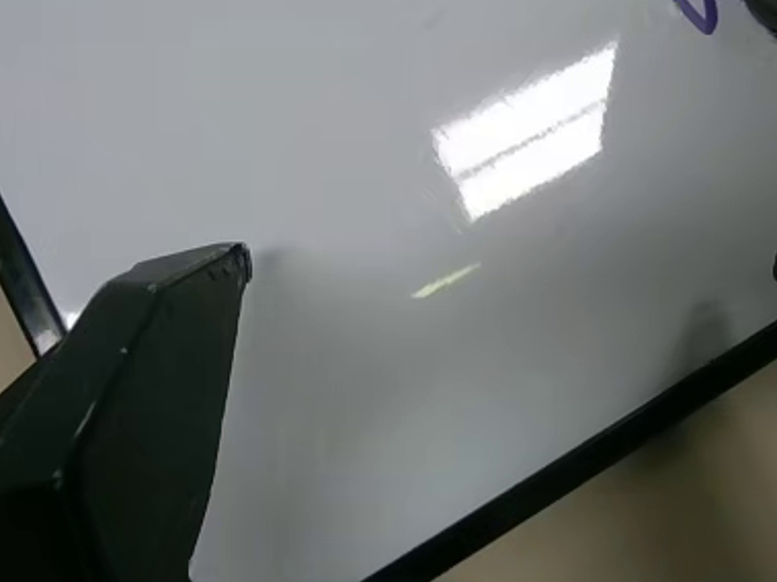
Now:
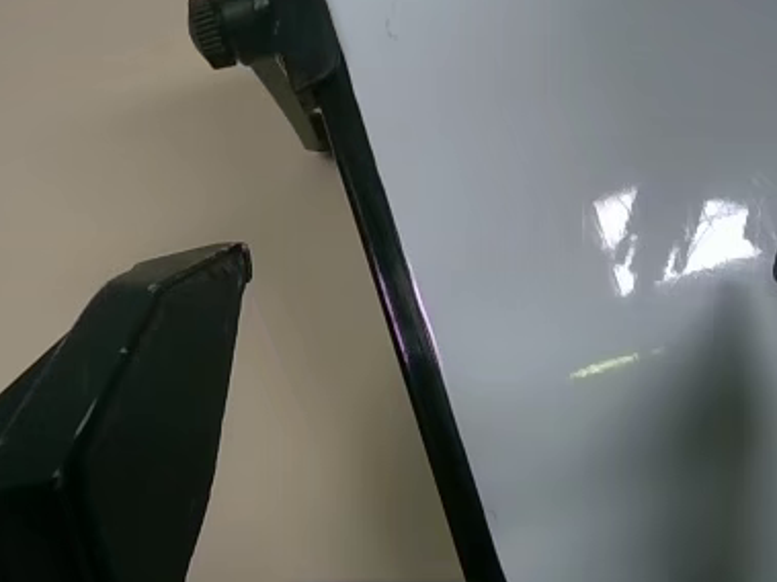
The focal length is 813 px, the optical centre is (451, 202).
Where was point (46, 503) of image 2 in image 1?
on the gripper
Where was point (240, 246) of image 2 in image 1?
on the gripper
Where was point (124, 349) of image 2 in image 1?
on the gripper
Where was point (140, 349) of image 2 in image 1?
on the gripper
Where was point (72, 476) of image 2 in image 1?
on the gripper
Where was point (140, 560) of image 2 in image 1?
on the gripper
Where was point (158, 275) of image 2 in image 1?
on the gripper
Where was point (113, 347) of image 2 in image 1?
on the gripper
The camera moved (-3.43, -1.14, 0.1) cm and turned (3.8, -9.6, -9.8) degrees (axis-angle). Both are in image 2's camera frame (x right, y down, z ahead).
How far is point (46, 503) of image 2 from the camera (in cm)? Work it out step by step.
In image 1: it moves with the camera, so can't triangulate
Estimated depth ≈ 6.0 cm
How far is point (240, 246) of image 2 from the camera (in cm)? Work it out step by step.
In image 1: it moves with the camera, so can't triangulate
Estimated depth ≈ 10.2 cm
